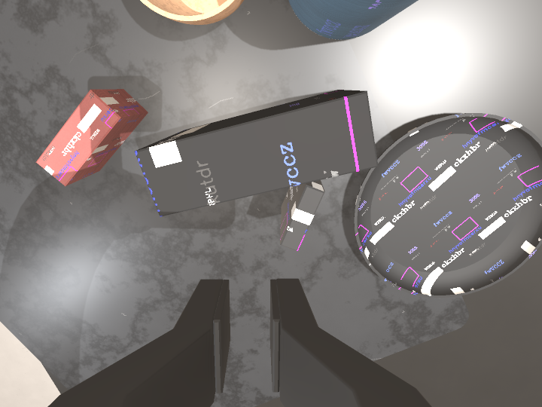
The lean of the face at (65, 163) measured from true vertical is 90 deg.
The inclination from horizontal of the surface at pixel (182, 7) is 69 deg.
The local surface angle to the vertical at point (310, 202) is 90 deg.
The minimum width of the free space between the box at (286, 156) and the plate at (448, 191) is 0.8 inches.
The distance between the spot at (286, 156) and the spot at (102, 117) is 4.6 inches.
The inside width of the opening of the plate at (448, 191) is 5.3 inches.
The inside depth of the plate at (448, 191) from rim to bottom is 0.5 inches.
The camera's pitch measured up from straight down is 20 deg.
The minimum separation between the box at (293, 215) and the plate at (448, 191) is 1.3 inches.
